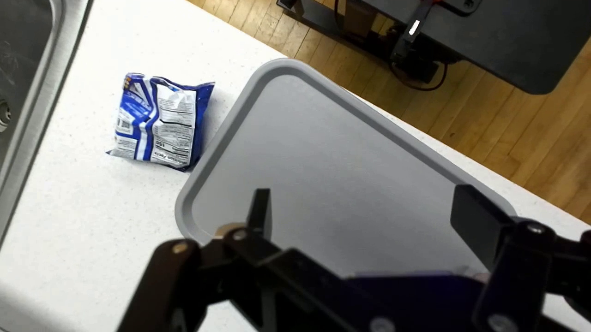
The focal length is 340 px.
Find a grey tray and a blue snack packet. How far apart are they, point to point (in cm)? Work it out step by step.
Grey tray: at (360, 182), depth ~ 46.6 cm
Blue snack packet: at (159, 136), depth ~ 44.2 cm
Difference across the image ~ 27.6 cm
Depth difference = 46.6 - 44.2 = 2.4 cm
Straight-line distance = sqrt(difference across the image**2 + depth difference**2) = sqrt(27.6**2 + 2.4**2) = 27.7 cm
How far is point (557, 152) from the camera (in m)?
1.265
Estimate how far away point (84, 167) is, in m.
0.516
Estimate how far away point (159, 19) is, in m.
0.469
